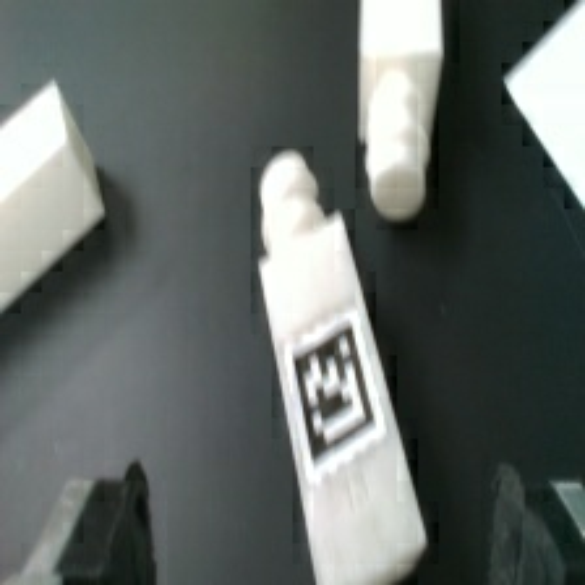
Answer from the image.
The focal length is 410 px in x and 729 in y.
Seen from the camera, the point at (330,338) lies at a depth of 130 mm.
Seen from the camera, the point at (212,489) lies at a depth of 152 mm.
Seen from the camera, the point at (6,385) lies at a depth of 173 mm.
Seen from the camera, the point at (110,142) lies at a depth of 202 mm.
Seen from the camera, the point at (218,552) lies at a depth of 146 mm.
